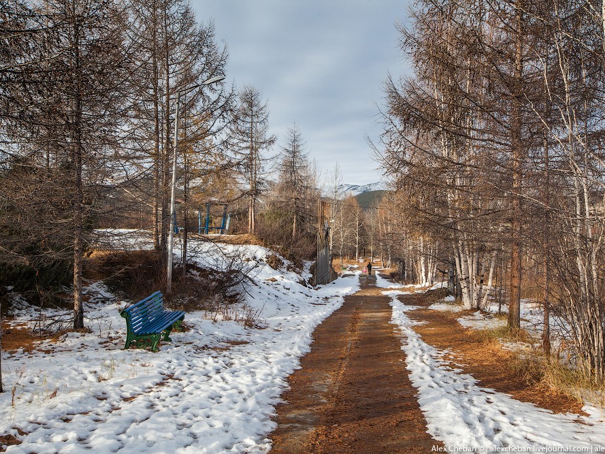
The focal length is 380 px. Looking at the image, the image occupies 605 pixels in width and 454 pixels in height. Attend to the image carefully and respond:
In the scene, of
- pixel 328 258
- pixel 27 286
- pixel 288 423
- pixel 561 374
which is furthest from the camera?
pixel 328 258

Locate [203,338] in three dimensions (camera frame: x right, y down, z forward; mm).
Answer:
(-2167, 2447, 8309)

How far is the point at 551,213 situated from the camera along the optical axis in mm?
5541

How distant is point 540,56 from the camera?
550 cm

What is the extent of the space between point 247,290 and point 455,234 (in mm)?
7682

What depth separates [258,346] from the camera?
8026 mm

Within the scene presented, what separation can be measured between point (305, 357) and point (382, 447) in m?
3.87

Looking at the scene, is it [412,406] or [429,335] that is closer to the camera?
[412,406]

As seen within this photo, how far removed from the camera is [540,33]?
7.06 m

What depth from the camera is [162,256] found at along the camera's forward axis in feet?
41.0

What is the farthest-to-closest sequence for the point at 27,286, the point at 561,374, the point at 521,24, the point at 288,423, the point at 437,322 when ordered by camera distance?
the point at 437,322 → the point at 27,286 → the point at 521,24 → the point at 561,374 → the point at 288,423

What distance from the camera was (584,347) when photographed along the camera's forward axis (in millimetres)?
5230

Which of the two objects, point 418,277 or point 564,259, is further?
point 418,277

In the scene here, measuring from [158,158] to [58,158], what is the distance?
10.7 ft

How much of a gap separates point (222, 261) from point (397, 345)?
8.13 metres

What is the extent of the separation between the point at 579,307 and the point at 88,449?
6239mm

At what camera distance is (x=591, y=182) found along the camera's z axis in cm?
548

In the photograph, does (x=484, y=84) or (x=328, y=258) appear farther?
(x=328, y=258)

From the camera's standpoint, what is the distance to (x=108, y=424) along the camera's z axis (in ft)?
12.9

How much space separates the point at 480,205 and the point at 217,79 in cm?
900

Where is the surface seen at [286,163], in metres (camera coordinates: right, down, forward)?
(-1.40, -5.61, 33.13)

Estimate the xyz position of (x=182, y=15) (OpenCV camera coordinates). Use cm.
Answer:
(-386, -683, 1228)

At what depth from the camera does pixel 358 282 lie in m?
37.6
